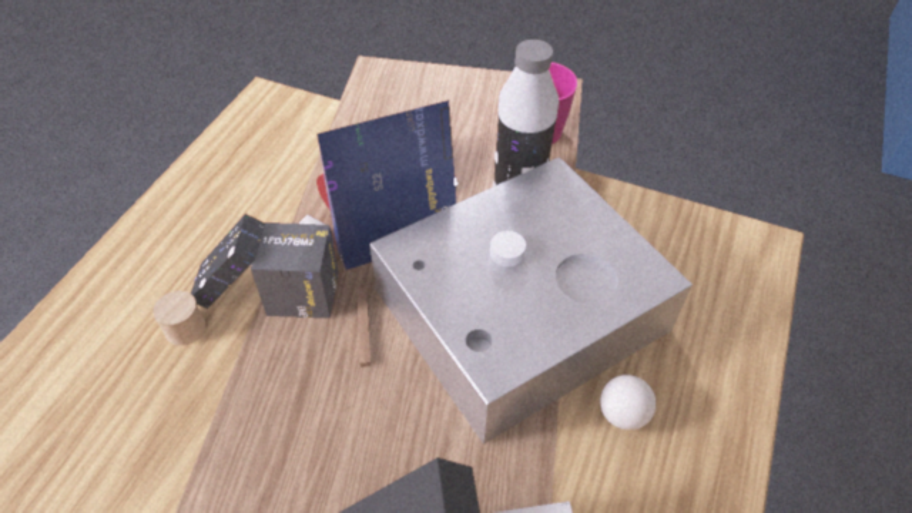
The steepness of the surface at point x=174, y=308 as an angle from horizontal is 0 deg.
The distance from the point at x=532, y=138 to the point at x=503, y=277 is 14 centimetres.
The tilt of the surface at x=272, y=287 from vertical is 0 deg.
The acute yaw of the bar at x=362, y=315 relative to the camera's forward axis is 7 deg.
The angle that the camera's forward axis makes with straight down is 39 deg.
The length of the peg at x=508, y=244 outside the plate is 1 centimetre.
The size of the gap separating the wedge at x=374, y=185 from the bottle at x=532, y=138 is 5 centimetres.
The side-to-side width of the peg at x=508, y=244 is 3 centimetres.
